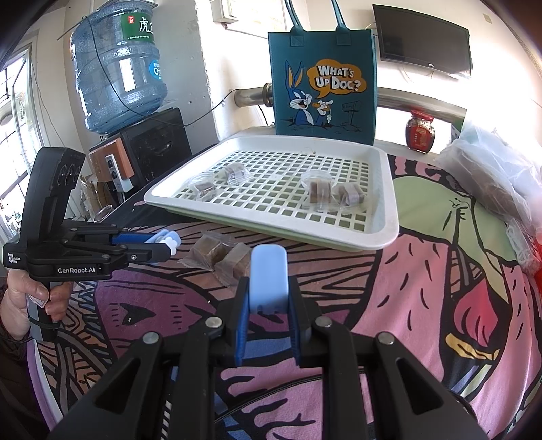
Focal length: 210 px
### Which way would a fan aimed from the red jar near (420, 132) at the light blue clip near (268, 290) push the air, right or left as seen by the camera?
left

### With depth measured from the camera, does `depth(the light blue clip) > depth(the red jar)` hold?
no

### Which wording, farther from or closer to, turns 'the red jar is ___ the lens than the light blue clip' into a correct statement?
farther from

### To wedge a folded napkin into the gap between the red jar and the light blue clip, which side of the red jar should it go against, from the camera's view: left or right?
left

